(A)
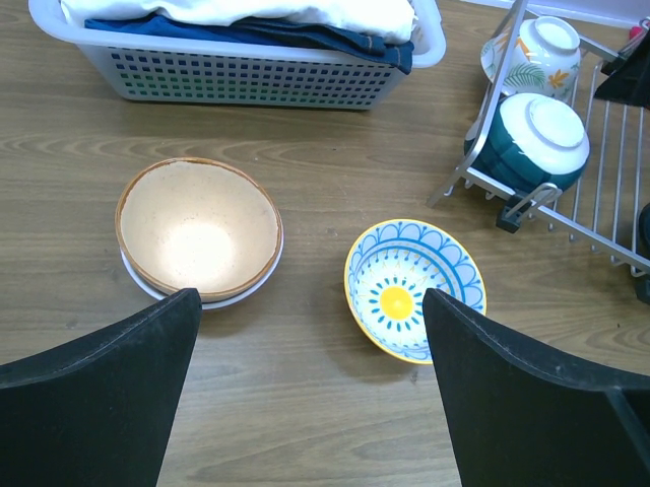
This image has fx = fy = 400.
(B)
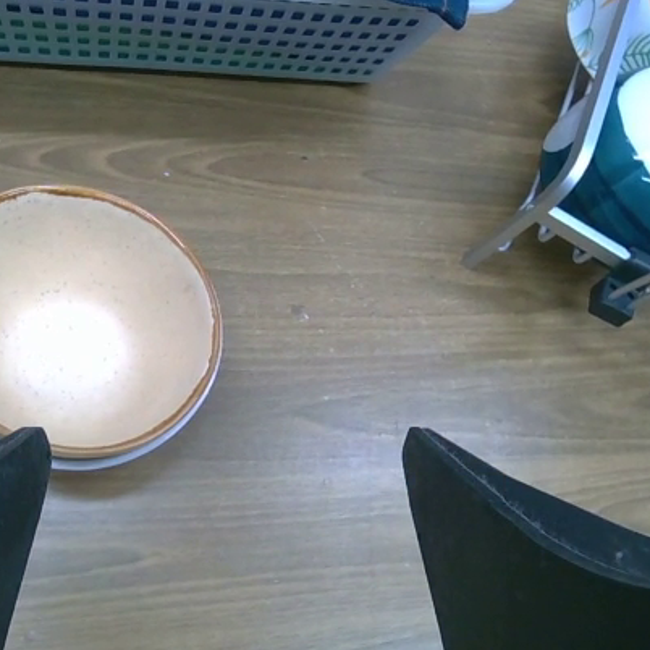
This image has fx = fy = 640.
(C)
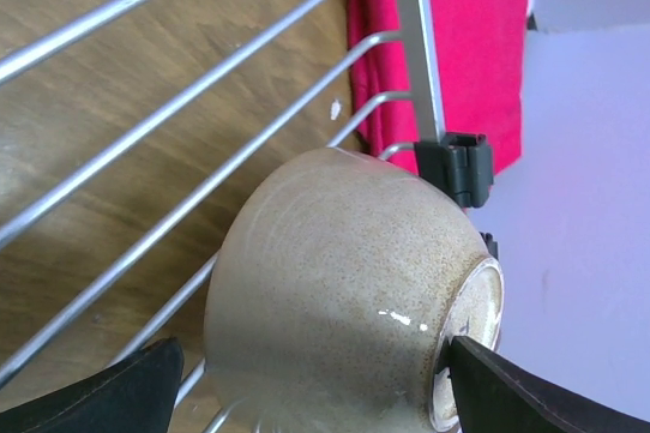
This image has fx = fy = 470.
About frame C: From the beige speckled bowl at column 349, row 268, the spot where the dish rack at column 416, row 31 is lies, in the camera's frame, 0.025 meters to the right, 0.084 meters up and 0.040 meters forward.
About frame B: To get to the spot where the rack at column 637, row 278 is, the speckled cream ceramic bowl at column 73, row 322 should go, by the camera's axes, 0.279 meters to the right, 0.024 meters up and 0.024 meters forward.
